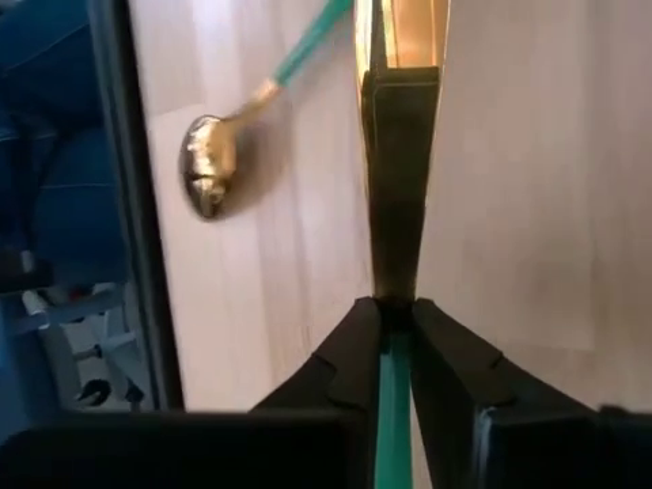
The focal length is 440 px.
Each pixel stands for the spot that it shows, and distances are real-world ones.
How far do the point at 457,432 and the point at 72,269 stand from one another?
0.852m

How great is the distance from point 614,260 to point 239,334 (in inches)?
5.83

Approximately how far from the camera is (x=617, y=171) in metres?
0.101

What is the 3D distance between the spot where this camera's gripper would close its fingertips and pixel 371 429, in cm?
4.2

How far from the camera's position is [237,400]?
20.7 centimetres

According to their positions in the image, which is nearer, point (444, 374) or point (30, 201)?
point (444, 374)

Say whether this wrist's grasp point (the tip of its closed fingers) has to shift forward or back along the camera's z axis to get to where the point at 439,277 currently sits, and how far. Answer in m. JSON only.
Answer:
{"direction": "forward", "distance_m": 0.026}

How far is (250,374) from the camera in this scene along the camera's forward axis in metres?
0.198

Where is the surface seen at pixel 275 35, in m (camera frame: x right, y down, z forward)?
(-0.018, -0.075, 0.160)

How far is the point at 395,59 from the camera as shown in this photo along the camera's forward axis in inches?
3.03

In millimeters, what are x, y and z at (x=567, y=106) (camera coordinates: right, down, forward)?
(60, -34, 106)

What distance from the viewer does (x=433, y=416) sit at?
85 millimetres

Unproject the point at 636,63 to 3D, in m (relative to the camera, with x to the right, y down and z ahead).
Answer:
(0.071, -0.041, 0.096)

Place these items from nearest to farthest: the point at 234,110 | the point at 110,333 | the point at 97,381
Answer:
1. the point at 234,110
2. the point at 110,333
3. the point at 97,381

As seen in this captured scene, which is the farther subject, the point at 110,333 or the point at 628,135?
the point at 110,333

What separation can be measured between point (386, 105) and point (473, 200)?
5.6cm

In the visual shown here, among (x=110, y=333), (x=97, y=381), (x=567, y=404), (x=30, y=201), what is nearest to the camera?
(x=567, y=404)

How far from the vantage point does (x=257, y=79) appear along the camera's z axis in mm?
169

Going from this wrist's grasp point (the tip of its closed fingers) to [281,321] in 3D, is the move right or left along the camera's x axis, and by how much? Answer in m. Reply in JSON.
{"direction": "left", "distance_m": 0.035}

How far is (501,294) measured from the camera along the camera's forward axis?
123mm

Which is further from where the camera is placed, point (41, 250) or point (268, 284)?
point (41, 250)

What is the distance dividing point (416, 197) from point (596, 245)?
0.179ft

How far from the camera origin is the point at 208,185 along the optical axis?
180 mm

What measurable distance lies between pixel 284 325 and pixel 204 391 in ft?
0.239

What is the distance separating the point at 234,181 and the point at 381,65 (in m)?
0.117

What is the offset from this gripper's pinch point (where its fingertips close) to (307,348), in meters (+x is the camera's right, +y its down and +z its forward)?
(-0.024, 0.022, 0.065)

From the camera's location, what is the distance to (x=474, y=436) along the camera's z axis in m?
0.064
